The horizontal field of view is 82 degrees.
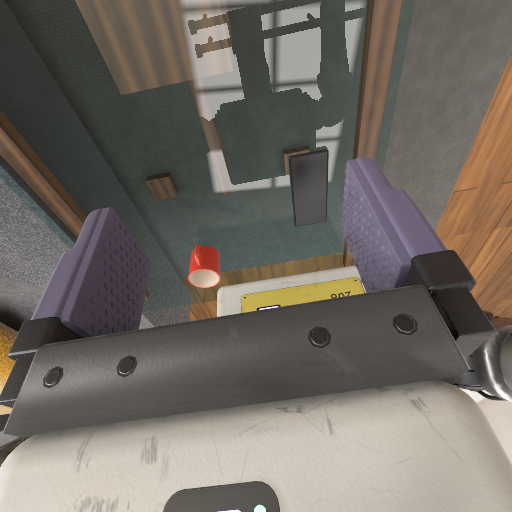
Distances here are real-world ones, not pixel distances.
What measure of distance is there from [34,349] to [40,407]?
0.022 m

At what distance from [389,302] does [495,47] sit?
1.322 metres

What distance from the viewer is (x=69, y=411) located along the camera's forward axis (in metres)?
0.061

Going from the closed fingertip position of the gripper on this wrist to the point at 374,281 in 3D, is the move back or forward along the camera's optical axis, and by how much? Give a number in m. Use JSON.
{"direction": "back", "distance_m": 0.028}

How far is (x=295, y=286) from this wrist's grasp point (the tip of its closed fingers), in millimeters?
400

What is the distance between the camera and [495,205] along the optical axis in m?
1.489

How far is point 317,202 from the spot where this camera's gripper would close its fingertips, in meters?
0.652

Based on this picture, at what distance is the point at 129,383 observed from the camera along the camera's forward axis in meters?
0.063

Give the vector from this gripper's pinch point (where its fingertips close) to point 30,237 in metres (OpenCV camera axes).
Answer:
(-0.625, -0.035, 0.693)

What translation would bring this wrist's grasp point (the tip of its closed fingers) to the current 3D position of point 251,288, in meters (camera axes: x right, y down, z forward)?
(0.001, 0.076, 0.399)

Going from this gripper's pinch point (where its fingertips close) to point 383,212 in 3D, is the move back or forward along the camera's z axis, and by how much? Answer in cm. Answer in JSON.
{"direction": "back", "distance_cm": 3.9}

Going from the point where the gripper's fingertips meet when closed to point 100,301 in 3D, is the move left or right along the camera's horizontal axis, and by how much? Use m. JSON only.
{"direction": "left", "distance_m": 0.045}

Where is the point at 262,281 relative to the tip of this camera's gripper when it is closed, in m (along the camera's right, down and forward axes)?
(0.021, 0.063, 0.406)

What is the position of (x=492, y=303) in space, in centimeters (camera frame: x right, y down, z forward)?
(185.9, 37.3, 229.8)

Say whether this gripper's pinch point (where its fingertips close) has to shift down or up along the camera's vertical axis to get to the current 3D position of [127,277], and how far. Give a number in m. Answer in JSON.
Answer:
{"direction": "down", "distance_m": 0.026}

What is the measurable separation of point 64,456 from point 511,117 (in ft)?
5.243

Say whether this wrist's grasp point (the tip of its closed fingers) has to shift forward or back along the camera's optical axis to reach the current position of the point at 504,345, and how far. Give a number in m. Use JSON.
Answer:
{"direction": "forward", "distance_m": 0.211}

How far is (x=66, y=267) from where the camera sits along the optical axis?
99 millimetres

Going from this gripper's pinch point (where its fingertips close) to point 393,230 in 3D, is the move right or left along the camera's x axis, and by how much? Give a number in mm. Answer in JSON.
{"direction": "right", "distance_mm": 49}

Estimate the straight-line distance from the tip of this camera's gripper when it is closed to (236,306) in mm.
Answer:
395
